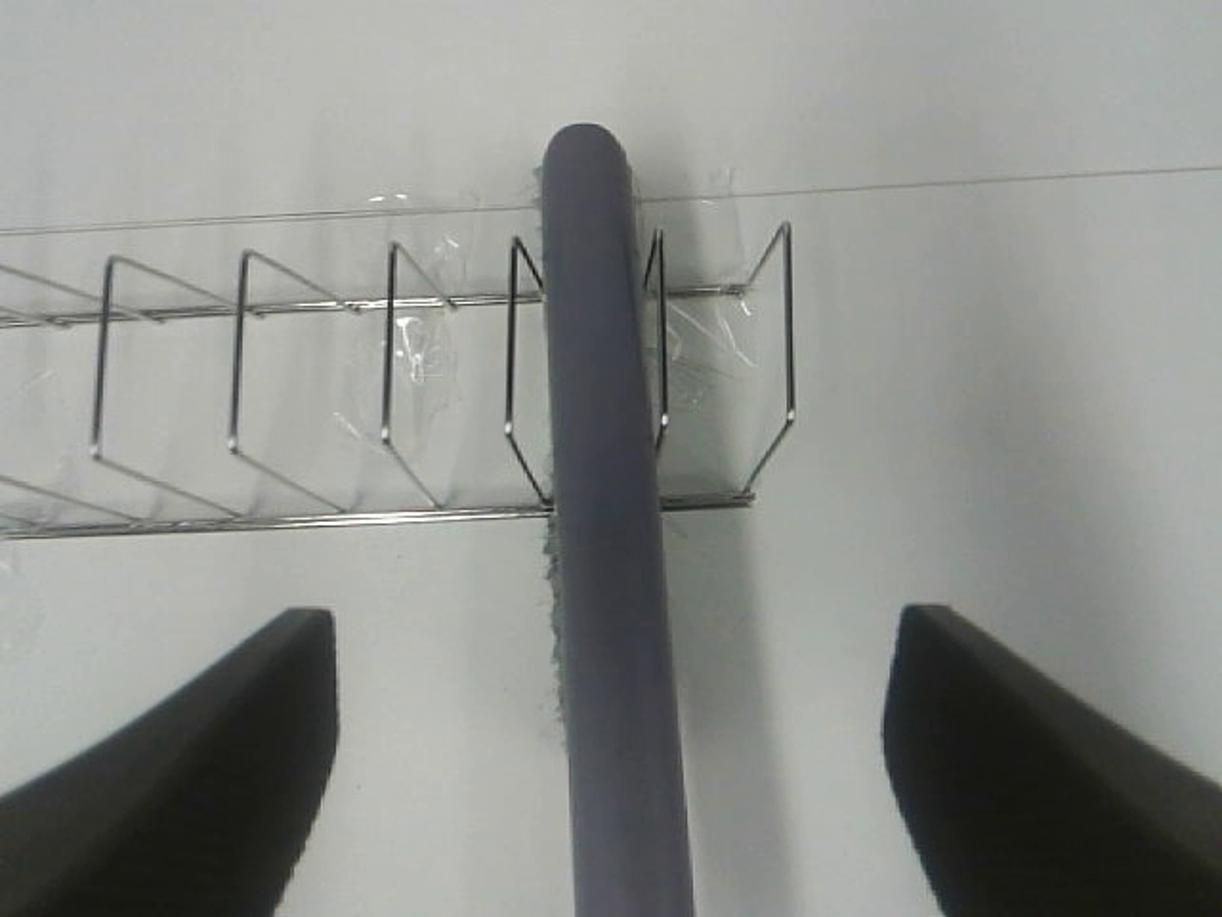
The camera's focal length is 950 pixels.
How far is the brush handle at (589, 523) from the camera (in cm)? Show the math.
Real size ≈ 3.0 cm
Edge pixels: (551, 526), (659, 518)
Apparent size = √((659 − 551)² + (526 − 518)²) = 108 px
Depth = focal length × real size / apparent size = 950 × 3.0 / 108 = 26.4 cm
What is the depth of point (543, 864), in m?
0.33
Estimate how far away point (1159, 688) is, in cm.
34.0
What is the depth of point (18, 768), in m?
0.34
